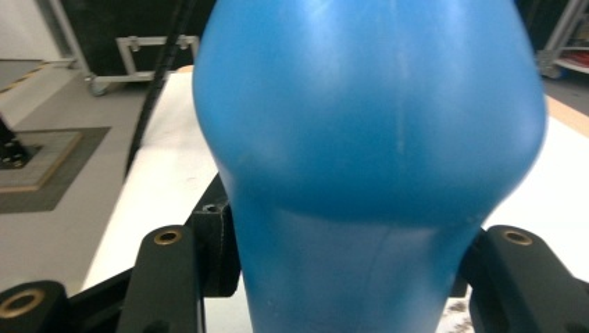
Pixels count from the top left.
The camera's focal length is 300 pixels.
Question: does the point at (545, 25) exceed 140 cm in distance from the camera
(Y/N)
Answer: Y

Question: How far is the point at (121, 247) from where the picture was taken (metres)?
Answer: 0.223

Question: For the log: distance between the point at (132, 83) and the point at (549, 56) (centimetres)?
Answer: 299.6

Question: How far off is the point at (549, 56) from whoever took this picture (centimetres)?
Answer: 220.6

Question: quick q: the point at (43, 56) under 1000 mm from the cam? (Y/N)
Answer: N

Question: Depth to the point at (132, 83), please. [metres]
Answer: 2.042

